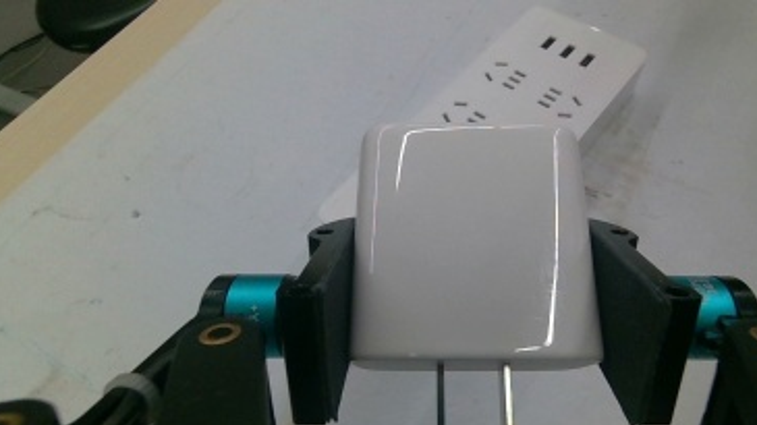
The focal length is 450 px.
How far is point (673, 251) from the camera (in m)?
0.247
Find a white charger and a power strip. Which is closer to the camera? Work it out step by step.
White charger: pixel (473, 282), depth ≈ 9.2 cm
Power strip: pixel (550, 77), depth ≈ 27.4 cm
Compare the depths: 9.2 < 27.4
Answer: white charger
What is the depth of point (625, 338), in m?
0.084
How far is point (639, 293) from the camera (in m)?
0.079
